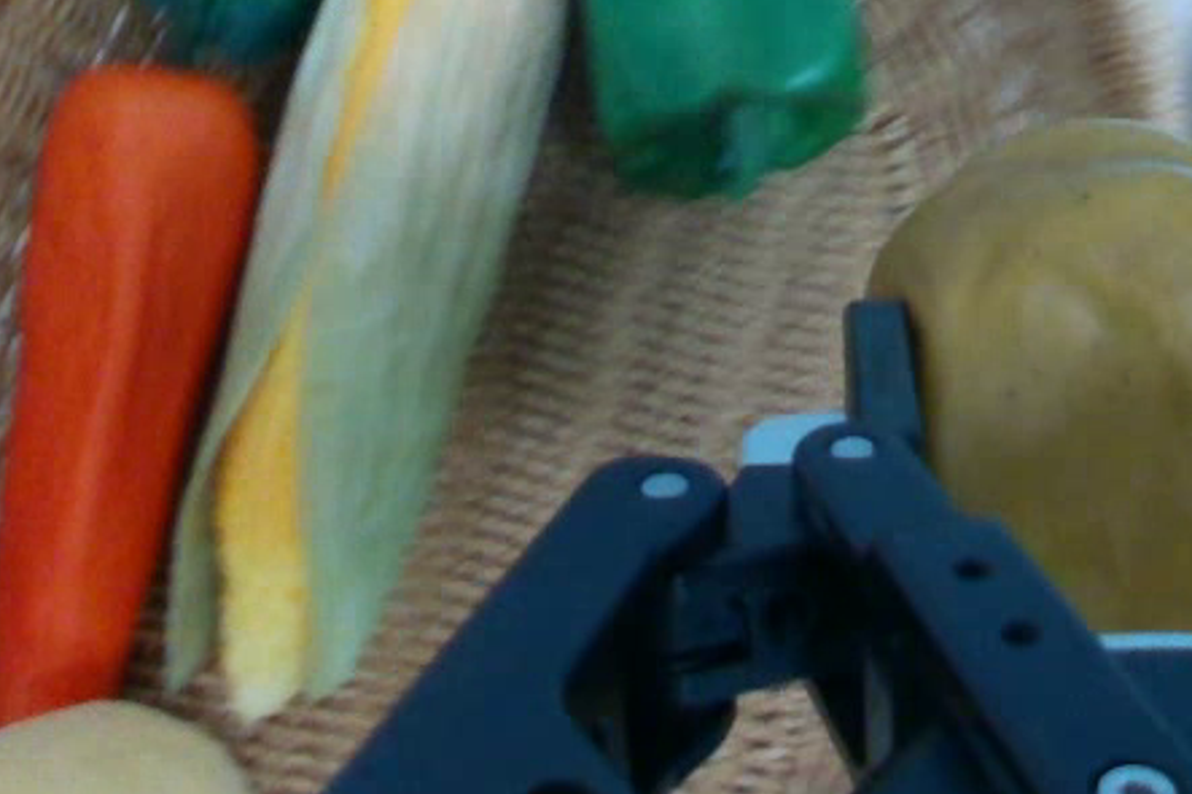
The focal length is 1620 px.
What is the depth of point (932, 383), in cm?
17.6
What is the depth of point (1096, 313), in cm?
17.3
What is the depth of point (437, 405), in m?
0.354
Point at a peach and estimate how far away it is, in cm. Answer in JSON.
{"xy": [103, 781], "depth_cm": 31.2}
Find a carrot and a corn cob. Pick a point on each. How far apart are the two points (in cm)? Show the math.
Carrot: at (119, 359), depth ~ 34.1 cm
Corn cob: at (386, 283), depth ~ 34.6 cm
Gap in the image plane ~ 5.5 cm
Depth gap = 34.6 - 34.1 = 0.5 cm
Straight-line distance = sqrt(gap in the image plane**2 + depth gap**2) = sqrt(5.5**2 + 0.5**2) = 5.5 cm
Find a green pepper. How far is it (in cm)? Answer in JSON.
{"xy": [719, 1], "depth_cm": 35.1}
